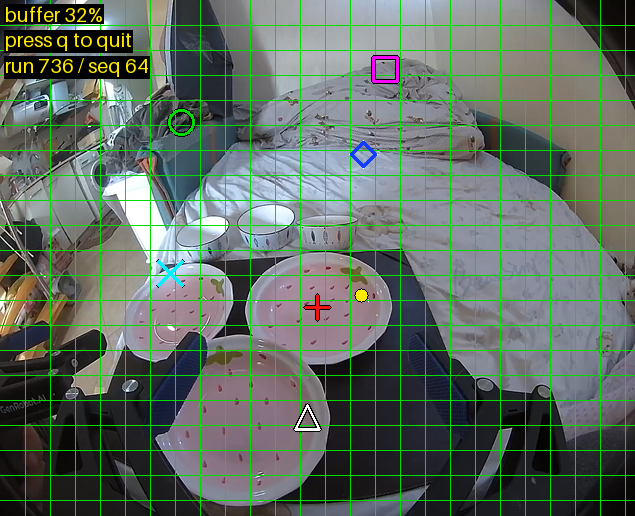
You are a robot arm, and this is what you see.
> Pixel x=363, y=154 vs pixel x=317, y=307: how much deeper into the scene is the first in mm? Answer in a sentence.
The extra depth of pixel x=363, y=154 over pixel x=317, y=307 is 523 mm.
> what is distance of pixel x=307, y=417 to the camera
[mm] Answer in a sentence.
Pixel x=307, y=417 lies at roughly 211 mm from the camera.
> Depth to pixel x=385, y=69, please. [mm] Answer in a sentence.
Pixel x=385, y=69 lies at roughly 1171 mm from the camera.
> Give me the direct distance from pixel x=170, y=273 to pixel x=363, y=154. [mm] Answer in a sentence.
A string stretched from pixel x=170, y=273 to pixel x=363, y=154 would measure 804 mm.
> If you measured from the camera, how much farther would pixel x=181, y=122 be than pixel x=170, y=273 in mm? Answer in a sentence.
The depth of pixel x=181, y=122 minus the depth of pixel x=170, y=273 comes out to 269 mm.
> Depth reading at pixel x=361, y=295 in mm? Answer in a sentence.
Along the camera's viewing axis, pixel x=361, y=295 is 355 mm out.
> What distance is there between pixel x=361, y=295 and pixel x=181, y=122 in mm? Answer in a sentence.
distance from pixel x=361, y=295 to pixel x=181, y=122 is roughly 808 mm
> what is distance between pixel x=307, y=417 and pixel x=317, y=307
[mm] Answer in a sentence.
Pixel x=317, y=307 lies at a distance from pixel x=307, y=417 of about 168 mm.
